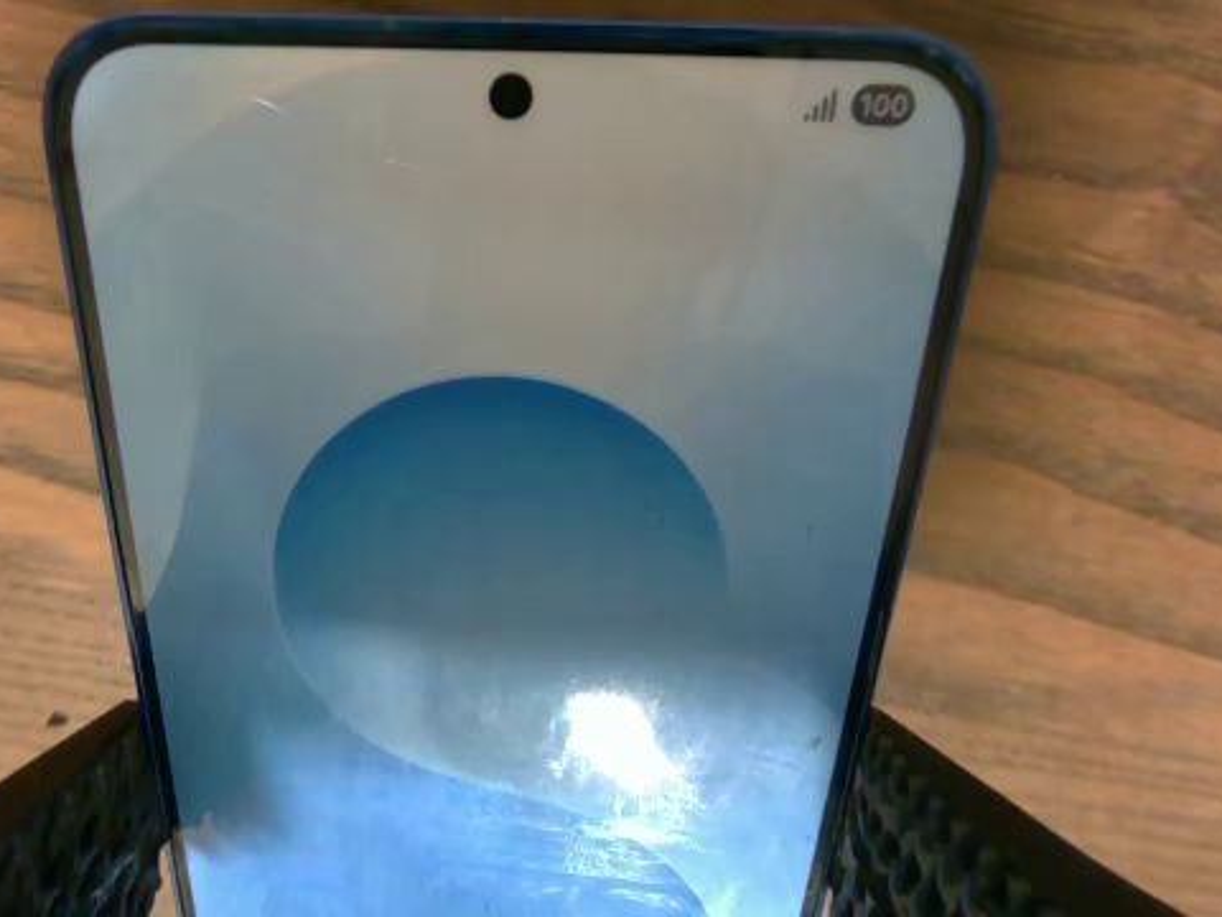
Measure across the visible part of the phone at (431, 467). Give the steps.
Physical size ≈ 7.4 cm
Edge pixels: (103, 467), (922, 467)
Size in pixels = 922 - 103 = 819 px
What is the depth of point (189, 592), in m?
0.080
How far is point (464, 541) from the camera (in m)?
0.077
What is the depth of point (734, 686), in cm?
8.1
